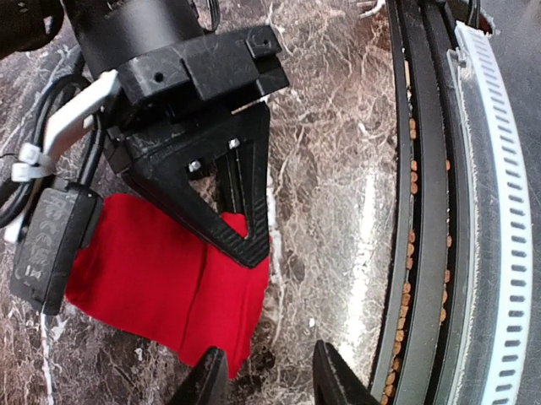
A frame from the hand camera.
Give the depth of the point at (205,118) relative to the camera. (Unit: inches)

About 4.4 in

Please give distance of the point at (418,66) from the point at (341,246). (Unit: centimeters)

About 17.8 cm

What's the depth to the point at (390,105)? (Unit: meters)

About 0.198 m

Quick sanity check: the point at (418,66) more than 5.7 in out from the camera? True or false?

True

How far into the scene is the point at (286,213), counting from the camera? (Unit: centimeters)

About 17.4 cm

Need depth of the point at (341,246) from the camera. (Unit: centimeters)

About 16.7 cm

